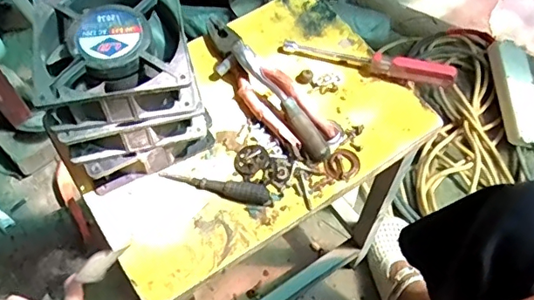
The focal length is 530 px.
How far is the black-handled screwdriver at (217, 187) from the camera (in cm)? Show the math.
Edge pixels: (160, 176), (269, 191)
Physical size parallel to the image plane ~ 10.1 cm
Size in the image = sqrt((269 - 160)**2 + (191 - 176)**2) = 110 px
Depth = focal length * physical size / size in the image = 530 * 10.1 / 110 = 48.7 cm
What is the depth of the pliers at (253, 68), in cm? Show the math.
Edge pixels: (206, 25), (336, 147)
Physical size parallel to the image plane ~ 18.0 cm
Size in the image = sqrt((336 - 206)**2 + (147 - 25)**2) = 178 px
Depth = focal length * physical size / size in the image = 530 * 18.0 / 178 = 53.6 cm
